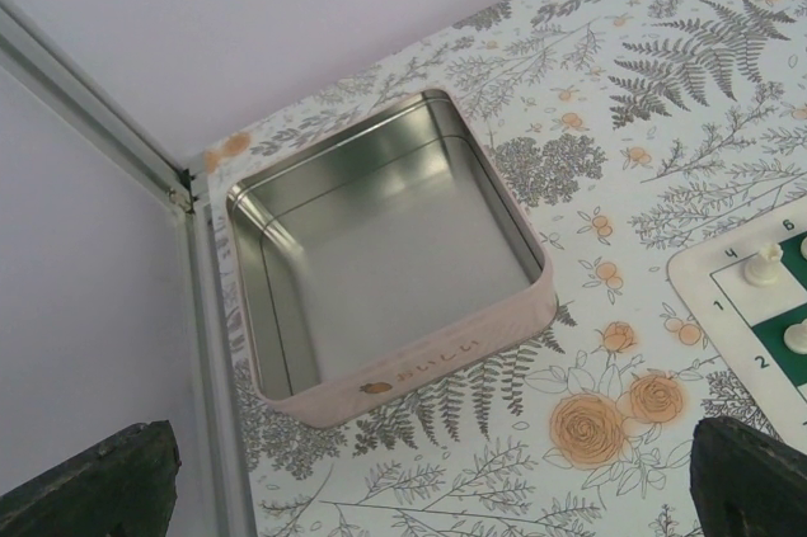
depth of the pale pinkish tin located at (439, 354): 31.2 centimeters.
the pale pinkish tin located at (439, 354) lateral offset: Right by 0.6 centimeters.
